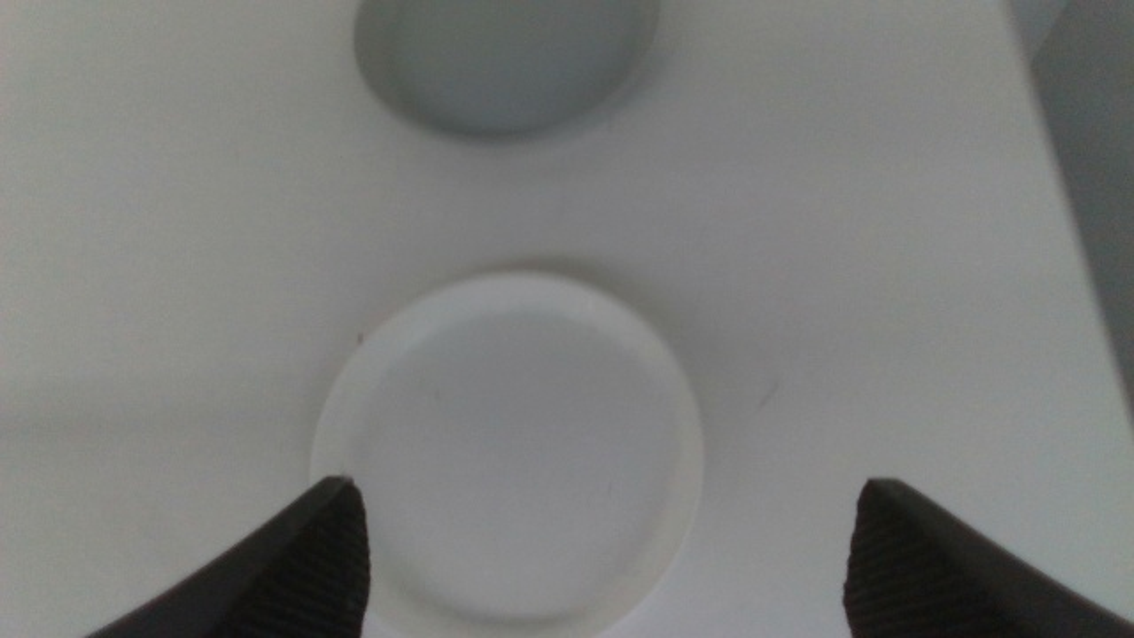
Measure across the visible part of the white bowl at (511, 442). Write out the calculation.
Real size: about 19.6 cm
Opposite edges: (310, 454), (702, 454)
Size in the image = 702 - 310 = 392 px
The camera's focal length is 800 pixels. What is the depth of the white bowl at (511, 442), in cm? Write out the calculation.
Depth = focal length * real size / size in the image = 800 * 19.6 / 392 = 40.0 cm
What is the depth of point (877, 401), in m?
0.39
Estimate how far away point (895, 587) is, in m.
0.10
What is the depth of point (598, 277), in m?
0.42
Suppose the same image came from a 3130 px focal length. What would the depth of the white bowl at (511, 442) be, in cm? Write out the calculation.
Depth = focal length * real size / size in the image = 3130 * 19.6 / 392 = 156.5 cm
